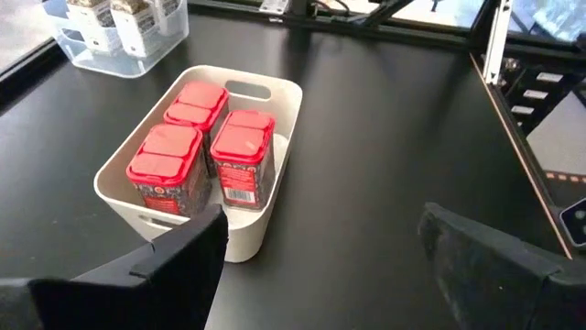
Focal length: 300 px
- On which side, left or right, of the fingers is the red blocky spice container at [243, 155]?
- Left
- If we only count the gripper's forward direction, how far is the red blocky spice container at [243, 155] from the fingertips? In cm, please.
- 15.0 cm
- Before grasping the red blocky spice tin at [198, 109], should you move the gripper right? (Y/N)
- N
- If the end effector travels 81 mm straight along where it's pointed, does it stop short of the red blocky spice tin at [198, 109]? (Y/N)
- Y
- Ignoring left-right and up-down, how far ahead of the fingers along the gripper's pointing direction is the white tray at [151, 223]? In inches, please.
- 4.6 in
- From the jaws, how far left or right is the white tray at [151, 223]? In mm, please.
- 130 mm left
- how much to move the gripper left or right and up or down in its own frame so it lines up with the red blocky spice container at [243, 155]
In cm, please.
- 5.6 cm left / 2.3 cm down
